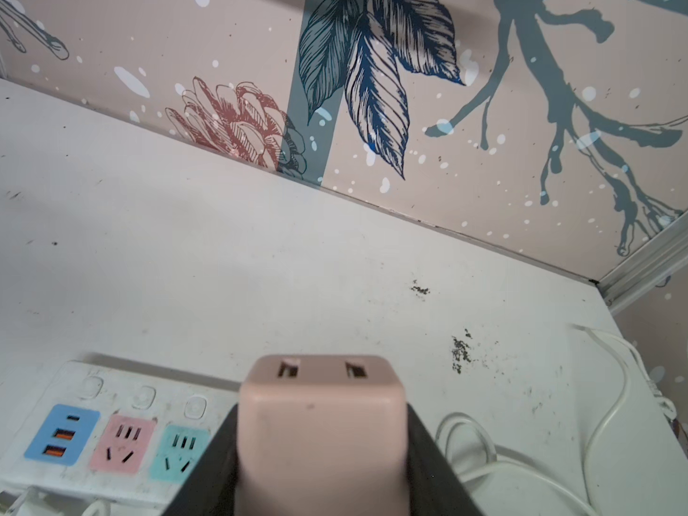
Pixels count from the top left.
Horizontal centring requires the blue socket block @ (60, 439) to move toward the right.
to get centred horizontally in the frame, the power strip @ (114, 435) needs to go right.
